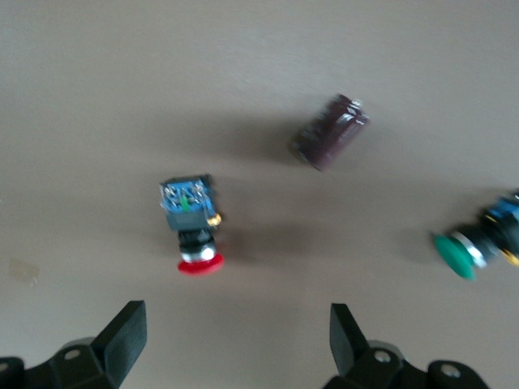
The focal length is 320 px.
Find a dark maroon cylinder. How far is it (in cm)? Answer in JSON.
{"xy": [341, 121], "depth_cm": 22.0}
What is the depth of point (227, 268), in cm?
28.6
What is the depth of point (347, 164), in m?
0.252
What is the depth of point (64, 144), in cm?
26.6
